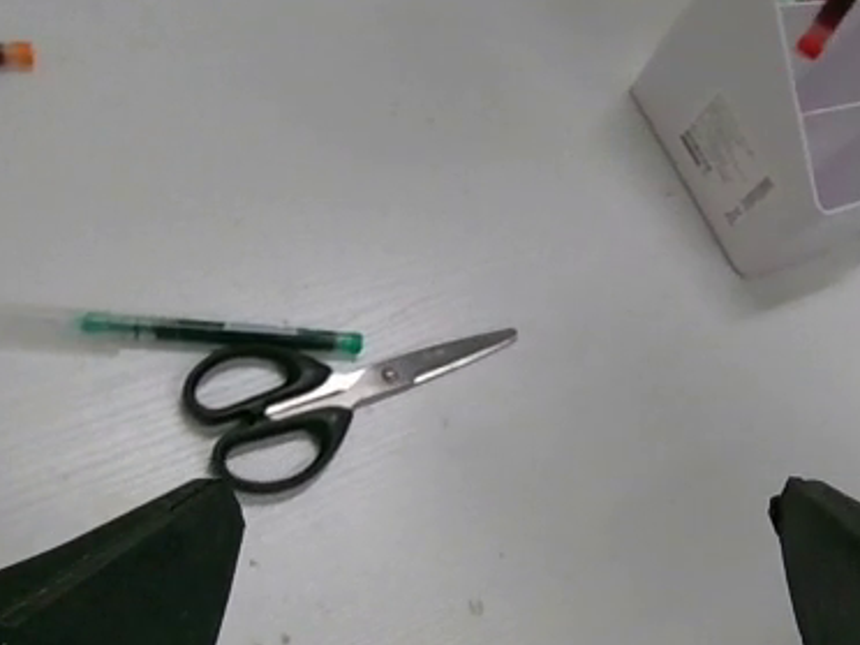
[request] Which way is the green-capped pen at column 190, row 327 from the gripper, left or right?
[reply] Left
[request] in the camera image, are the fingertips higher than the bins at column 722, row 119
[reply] No
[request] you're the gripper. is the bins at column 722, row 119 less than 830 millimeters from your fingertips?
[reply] Yes
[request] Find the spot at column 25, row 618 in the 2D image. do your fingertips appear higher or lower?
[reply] Higher
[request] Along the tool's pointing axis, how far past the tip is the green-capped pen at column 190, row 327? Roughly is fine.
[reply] 0.17 meters
